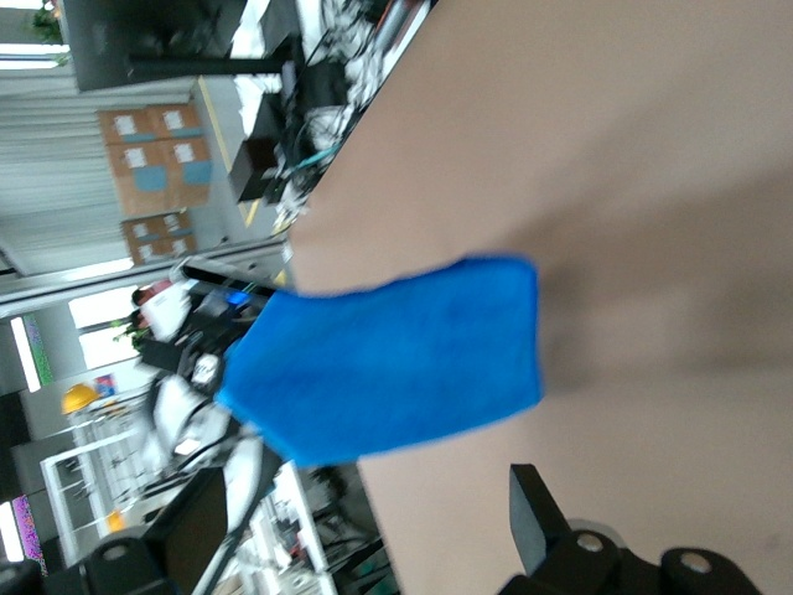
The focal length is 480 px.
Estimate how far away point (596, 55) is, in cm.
46.7
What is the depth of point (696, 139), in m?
0.408
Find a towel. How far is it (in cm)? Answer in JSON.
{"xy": [397, 366], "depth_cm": 33.2}
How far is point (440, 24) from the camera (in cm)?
64.8
